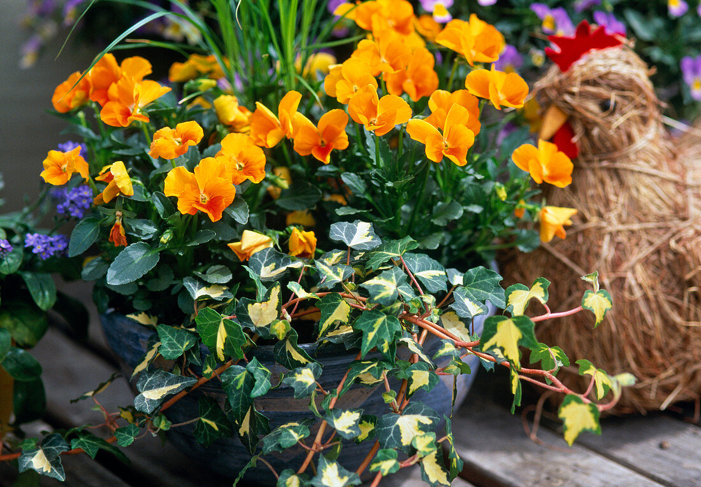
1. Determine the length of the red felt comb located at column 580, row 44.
0.064 metres
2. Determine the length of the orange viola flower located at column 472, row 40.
0.046 metres
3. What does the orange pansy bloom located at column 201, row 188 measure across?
0.045 metres
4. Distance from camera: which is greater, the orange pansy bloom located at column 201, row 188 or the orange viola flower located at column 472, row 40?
the orange viola flower
